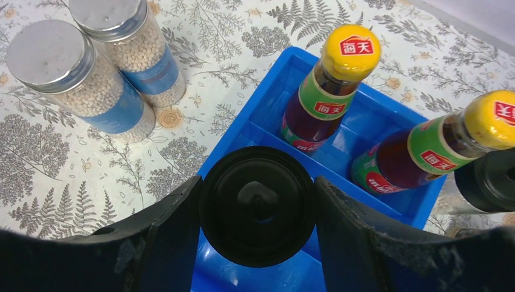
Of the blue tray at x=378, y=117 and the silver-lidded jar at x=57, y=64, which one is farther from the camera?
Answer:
the blue tray
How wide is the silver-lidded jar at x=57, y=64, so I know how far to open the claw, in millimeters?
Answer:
57 millimeters
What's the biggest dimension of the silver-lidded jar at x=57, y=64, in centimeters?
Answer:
15.3 centimeters
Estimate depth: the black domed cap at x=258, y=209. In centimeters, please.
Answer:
12.3 centimeters
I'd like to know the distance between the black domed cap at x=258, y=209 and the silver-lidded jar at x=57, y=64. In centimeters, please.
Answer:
18.6 centimeters
